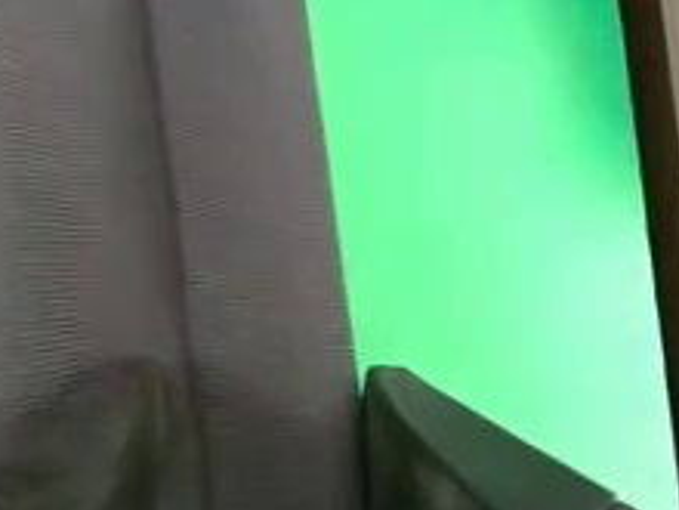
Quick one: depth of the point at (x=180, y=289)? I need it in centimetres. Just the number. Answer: 11.1
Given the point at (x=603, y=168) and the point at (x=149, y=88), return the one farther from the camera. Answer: point at (x=603, y=168)
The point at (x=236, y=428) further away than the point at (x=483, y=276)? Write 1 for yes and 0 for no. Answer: 0
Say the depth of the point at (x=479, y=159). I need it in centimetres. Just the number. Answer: 13.3
